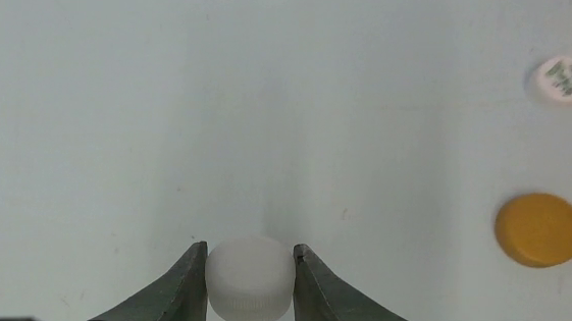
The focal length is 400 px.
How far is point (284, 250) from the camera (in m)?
0.147
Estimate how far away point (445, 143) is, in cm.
23.0
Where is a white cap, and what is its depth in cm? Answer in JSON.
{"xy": [248, 281], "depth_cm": 13.6}
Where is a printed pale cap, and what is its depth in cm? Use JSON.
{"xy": [558, 76], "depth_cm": 22.5}
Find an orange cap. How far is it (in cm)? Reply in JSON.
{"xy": [535, 229], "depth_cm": 20.6}
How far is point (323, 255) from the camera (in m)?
0.230
